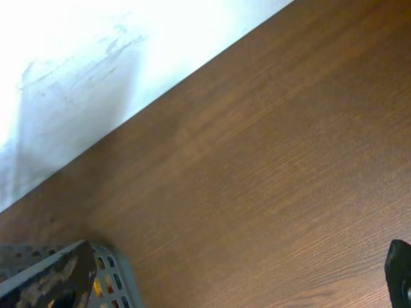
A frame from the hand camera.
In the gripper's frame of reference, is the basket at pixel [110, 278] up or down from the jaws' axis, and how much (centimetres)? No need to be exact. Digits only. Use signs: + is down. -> +29
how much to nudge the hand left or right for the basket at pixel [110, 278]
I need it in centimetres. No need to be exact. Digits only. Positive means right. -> -21
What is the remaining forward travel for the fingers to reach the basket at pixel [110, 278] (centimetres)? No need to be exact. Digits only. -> 24
